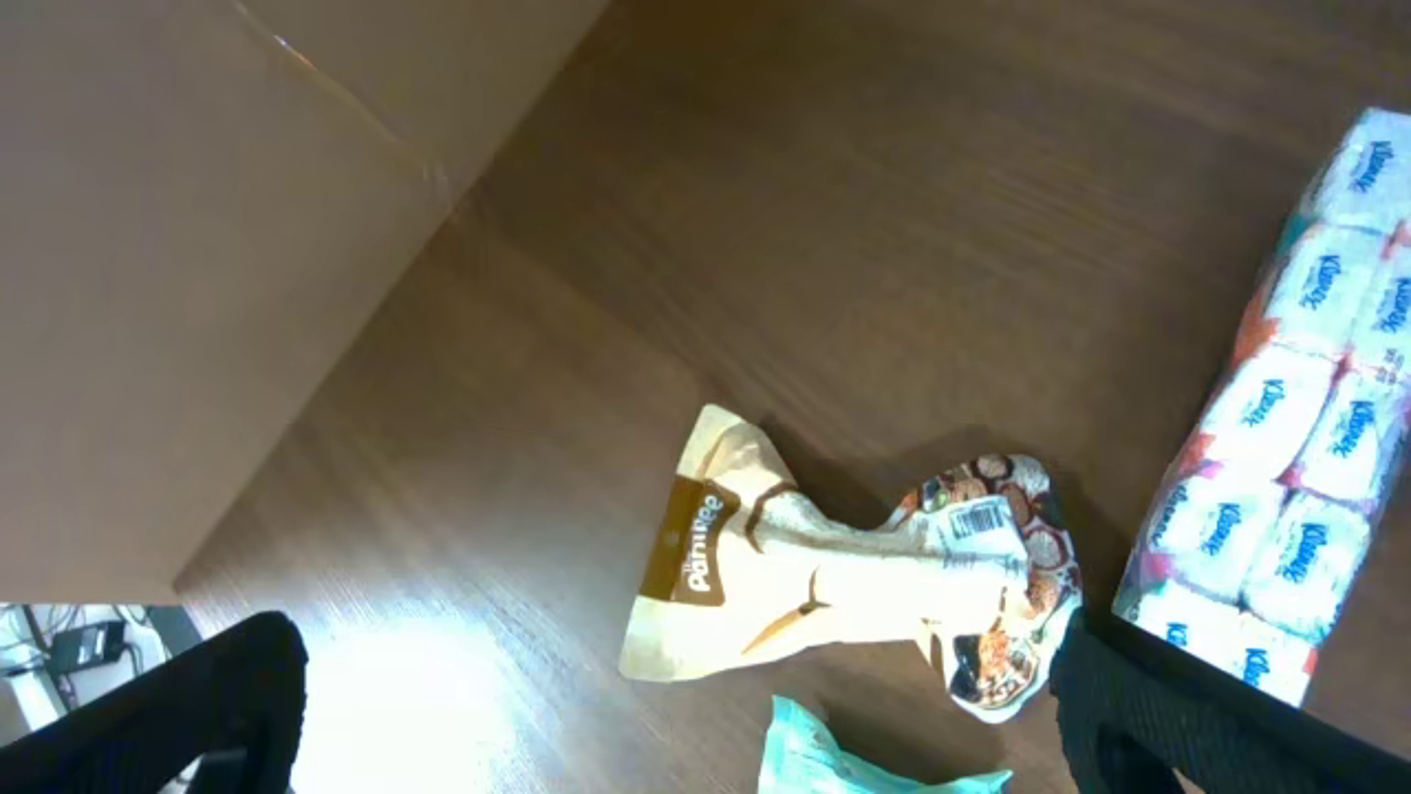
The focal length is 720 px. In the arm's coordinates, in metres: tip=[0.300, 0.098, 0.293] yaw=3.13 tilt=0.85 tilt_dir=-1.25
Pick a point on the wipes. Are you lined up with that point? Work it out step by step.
Wipes: pixel (849, 759)
Spot straight below the gripper: (905, 648)
Offset right in the image ≈ -0.027 m
Offset up in the image ≈ -0.050 m
Image right, in the arm's axes = (cos(yaw), sin(yaw)) = (cos(3.13), sin(3.13)) = (-1.000, 0.012)
Image up, in the arm's axes = (-sin(yaw), cos(yaw)) = (-0.012, -1.000)
Move = offset right × image right + offset up × image up = -0.027 × (-1.000, 0.012) + (-0.050) × (-0.012, -1.000) = (0.028, 0.050) m
New position = tip + move = (0.300, 0.098) + (0.028, 0.050) = (0.328, 0.148) m
Distance to move = √(0.028² + 0.050²) = 0.057 m
Lined up (within 0.02 m)? 0.057 ≥ 0.02, so no
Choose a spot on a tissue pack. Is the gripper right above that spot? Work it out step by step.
Tissue pack: pixel (1293, 462)
Spot straight below the gripper: (905, 648)
Offset right in the image ≈ 0.158 m
Offset up in the image ≈ 0.070 m
Image right, in the arm's axes = (cos(yaw), sin(yaw)) = (cos(3.13), sin(3.13)) = (-1.000, 0.012)
Image up, in the arm's axes = (-sin(yaw), cos(yaw)) = (-0.012, -1.000)
Move = offset right × image right + offset up × image up = 0.158 × (-1.000, 0.012) + 0.070 × (-0.012, -1.000) = (-0.159, -0.068) m
New position = tip + move = (0.300, 0.098) + (-0.159, -0.068) = (0.141, 0.030) m
Distance to move = √((-0.159)² + (-0.068)²) = 0.173 m
Lined up (within 0.02 m)? 0.173 ≥ 0.02, so no
